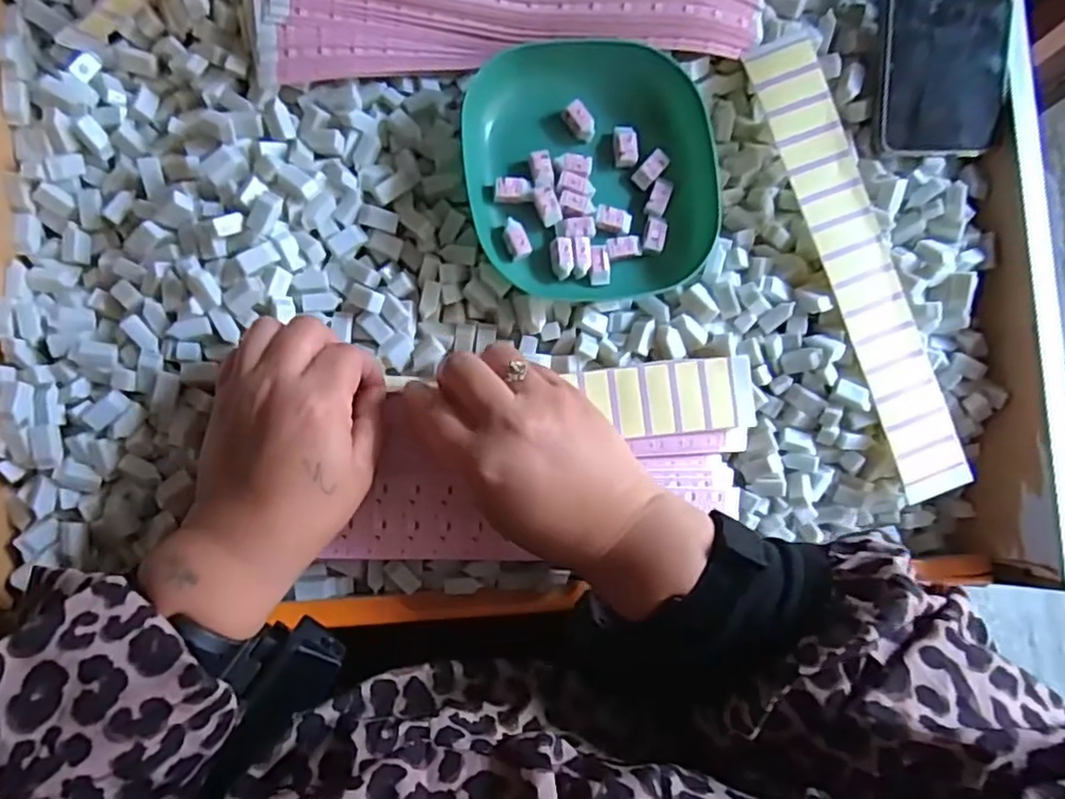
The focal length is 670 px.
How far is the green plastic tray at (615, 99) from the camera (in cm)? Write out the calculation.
Edges: (589, 40), (589, 302)
Physical size: about 14.3 cm
Size in the image = 302 - 40 = 262 px
Depth = focal length * physical size / size in the image = 670 * 14.3 / 262 = 36.6 cm
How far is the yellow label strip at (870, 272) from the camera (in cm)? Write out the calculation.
Edges: (774, 41), (943, 493)
Physical size: about 27.1 cm
Size in the image = sqrt((943 - 774)^2 + (493 - 41)^2) = 483 px
Depth = focal length * physical size / size in the image = 670 * 27.1 / 483 = 37.6 cm
